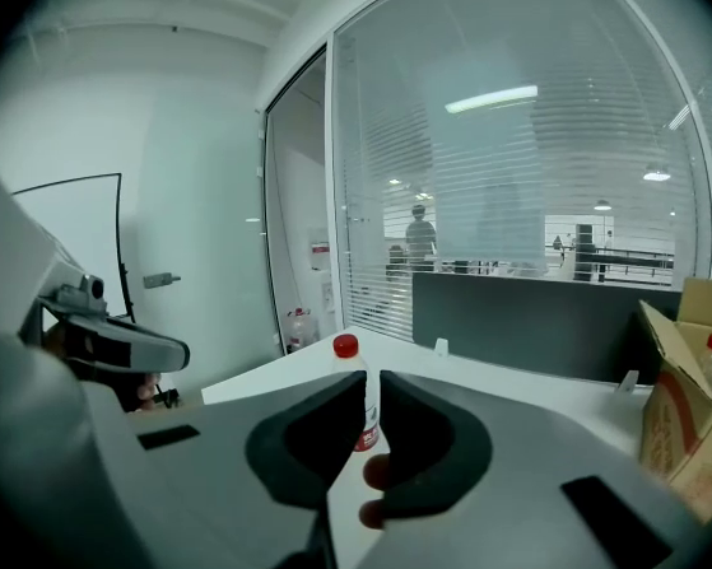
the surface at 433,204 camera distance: 54.6 centimetres
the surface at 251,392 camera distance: 43.2 centimetres
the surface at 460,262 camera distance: 52.8 centimetres
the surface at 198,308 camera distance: 111.0 centimetres
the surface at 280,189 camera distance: 175.6 centimetres
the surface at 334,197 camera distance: 79.1 centimetres
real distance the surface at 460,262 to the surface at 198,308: 152.1 centimetres
